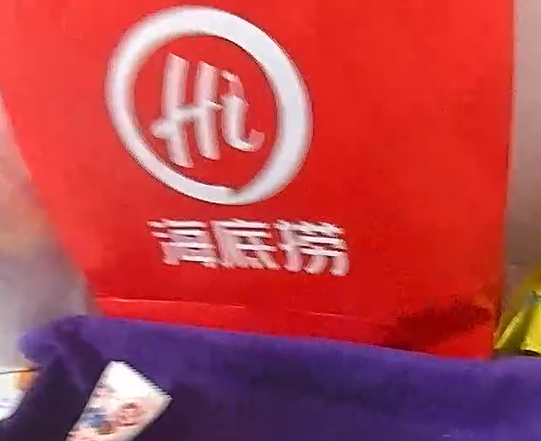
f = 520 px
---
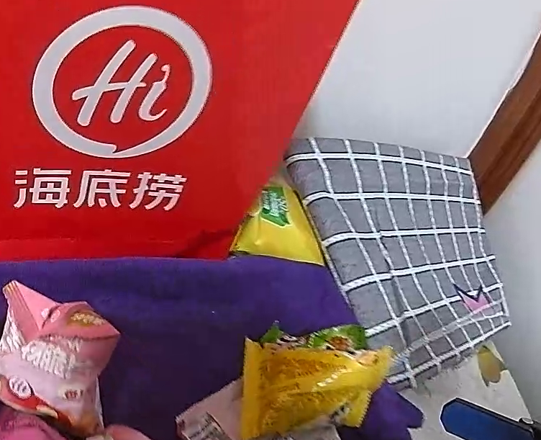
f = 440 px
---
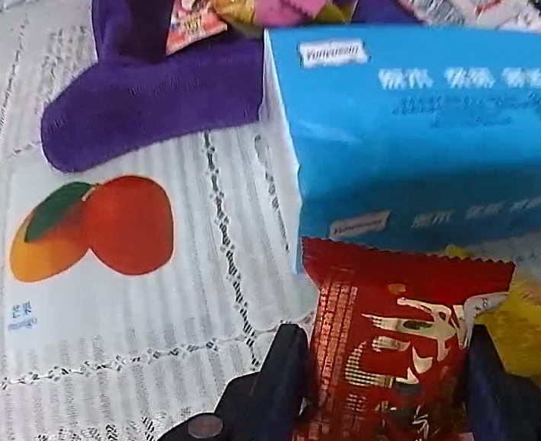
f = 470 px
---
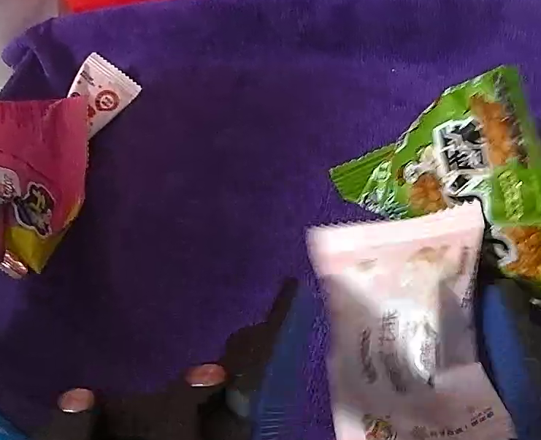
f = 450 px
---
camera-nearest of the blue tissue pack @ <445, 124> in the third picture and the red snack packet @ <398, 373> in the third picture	The red snack packet.
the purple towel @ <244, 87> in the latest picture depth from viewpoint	0.211 metres.
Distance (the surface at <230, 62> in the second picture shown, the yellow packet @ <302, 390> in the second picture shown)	0.173 metres.
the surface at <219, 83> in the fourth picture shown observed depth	0.217 metres.
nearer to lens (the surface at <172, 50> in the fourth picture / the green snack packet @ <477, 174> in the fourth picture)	The green snack packet @ <477, 174> in the fourth picture.
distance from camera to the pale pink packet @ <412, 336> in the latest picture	0.094 metres.
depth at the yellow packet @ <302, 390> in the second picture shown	0.225 metres.
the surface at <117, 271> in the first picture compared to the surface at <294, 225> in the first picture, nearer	The surface at <294, 225> in the first picture.
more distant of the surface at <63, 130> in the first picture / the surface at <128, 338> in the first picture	The surface at <128, 338> in the first picture.
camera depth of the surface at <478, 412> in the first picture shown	0.208 metres.
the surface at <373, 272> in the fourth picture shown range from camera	0.104 metres.
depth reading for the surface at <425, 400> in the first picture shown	0.219 metres.
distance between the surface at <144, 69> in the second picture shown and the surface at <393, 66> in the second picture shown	0.345 metres.
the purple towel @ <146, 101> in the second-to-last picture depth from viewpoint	0.208 metres.
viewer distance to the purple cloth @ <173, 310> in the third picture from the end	0.297 metres.
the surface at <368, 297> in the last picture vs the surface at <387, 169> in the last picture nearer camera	The surface at <368, 297> in the last picture.
